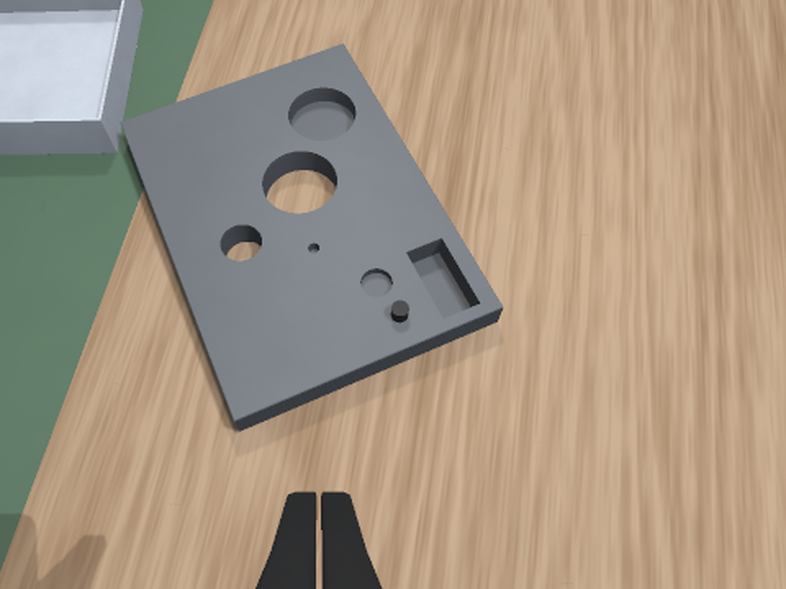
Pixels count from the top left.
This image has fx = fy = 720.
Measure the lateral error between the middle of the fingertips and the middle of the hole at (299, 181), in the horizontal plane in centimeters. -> 22.5
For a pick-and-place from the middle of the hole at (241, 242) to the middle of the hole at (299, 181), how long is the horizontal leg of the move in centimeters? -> 5.1
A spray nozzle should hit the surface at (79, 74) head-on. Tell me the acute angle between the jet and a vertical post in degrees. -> 0
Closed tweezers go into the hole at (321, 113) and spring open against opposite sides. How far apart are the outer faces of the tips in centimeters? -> 4.1
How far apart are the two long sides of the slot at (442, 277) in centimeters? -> 2.2
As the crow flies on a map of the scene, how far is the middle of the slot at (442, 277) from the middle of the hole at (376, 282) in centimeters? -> 3.5
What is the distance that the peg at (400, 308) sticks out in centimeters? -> 0.8
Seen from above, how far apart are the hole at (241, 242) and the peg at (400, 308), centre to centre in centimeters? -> 9.7
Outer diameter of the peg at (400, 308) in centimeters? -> 0.9
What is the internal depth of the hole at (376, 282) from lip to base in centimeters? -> 0.5
